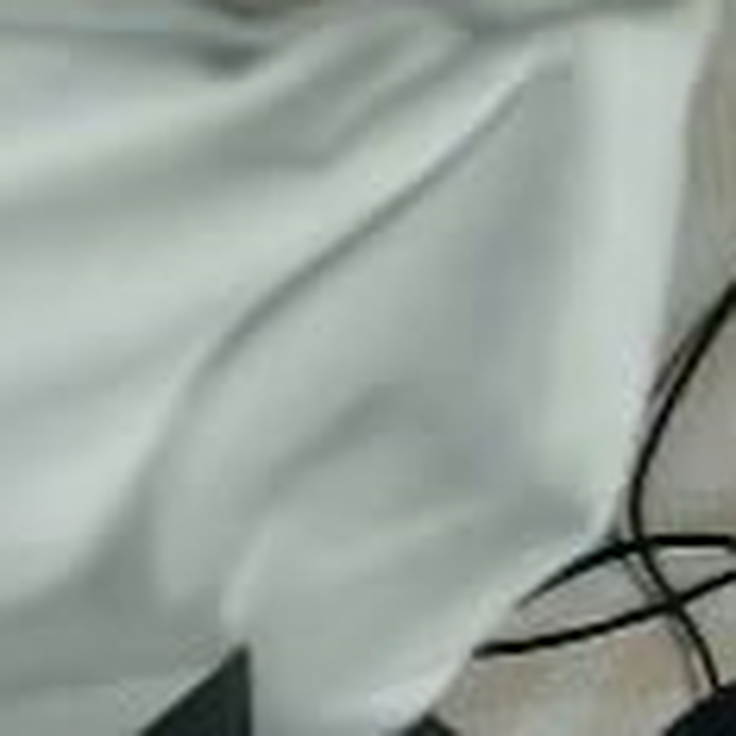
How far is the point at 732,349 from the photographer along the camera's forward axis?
20.39 inches

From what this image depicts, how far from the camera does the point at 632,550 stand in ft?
1.812

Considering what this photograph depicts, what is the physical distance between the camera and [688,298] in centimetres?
48.9

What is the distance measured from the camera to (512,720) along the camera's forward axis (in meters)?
0.571

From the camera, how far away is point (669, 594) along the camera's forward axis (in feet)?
1.917

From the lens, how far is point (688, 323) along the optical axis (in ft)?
1.628

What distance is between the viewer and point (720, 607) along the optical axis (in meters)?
0.611

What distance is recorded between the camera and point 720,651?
63.2 centimetres

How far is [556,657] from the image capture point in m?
0.563
